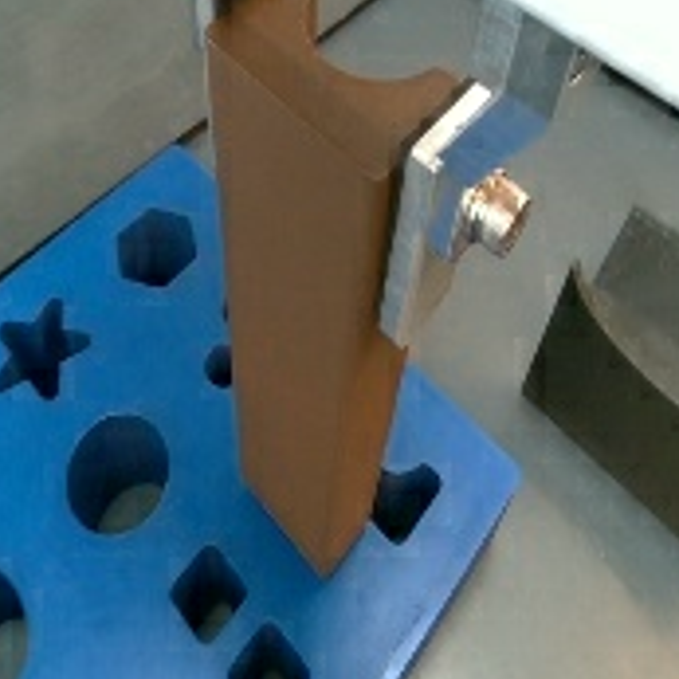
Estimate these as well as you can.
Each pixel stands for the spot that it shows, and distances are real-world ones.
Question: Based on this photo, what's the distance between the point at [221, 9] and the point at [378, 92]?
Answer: Approx. 3.8 cm.

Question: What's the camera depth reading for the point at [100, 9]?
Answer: Approx. 38.0 cm.

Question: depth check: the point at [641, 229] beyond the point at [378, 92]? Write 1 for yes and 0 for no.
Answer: 1

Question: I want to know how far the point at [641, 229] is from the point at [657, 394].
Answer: Approx. 11.2 cm.

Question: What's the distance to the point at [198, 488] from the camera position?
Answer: Approx. 24.4 cm.

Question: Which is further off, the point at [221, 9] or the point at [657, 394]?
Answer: The point at [657, 394].

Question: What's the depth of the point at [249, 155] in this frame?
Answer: Approx. 13.4 cm.

